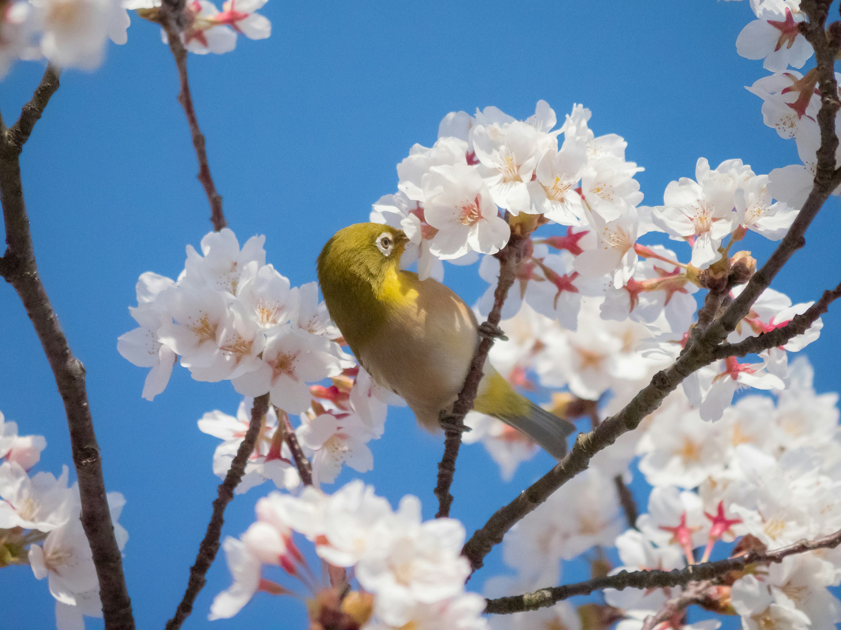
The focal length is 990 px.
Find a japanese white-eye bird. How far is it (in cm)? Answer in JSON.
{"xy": [416, 334], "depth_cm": 31.9}
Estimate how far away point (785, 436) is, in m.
0.360
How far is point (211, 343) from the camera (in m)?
0.271
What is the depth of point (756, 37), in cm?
26.0
